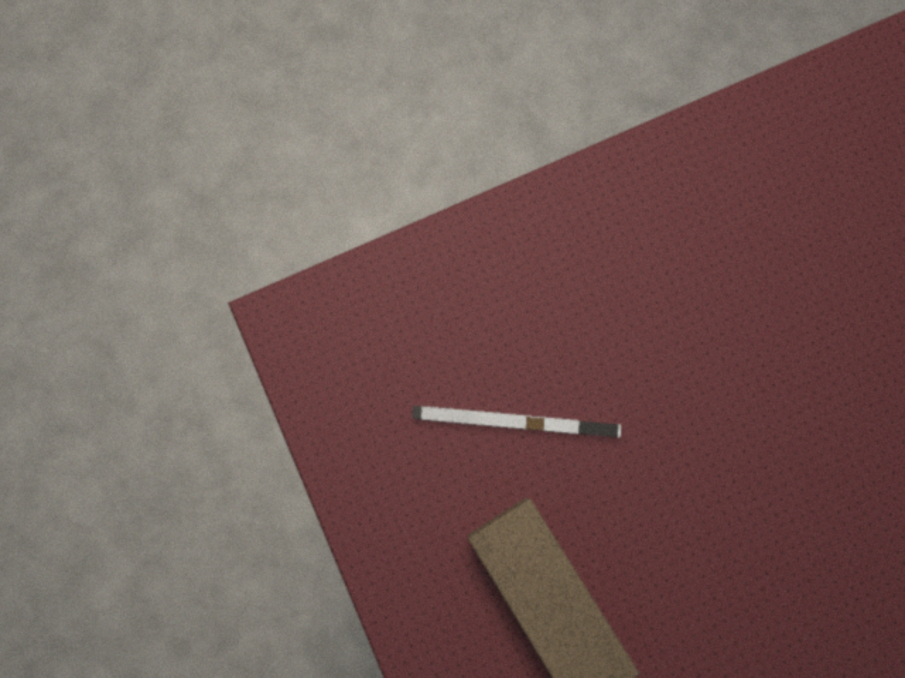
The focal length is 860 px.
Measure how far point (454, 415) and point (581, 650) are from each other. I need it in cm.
18.1 cm.
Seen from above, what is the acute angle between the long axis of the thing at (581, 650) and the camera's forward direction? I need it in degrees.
31°.
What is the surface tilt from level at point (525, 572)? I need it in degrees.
0°.
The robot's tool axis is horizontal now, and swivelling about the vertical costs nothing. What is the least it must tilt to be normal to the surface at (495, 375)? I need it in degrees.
90°.
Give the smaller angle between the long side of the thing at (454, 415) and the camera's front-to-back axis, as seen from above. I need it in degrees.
84°.
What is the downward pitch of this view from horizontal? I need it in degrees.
81°.
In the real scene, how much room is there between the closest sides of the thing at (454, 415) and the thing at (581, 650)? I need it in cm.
4.9 cm.
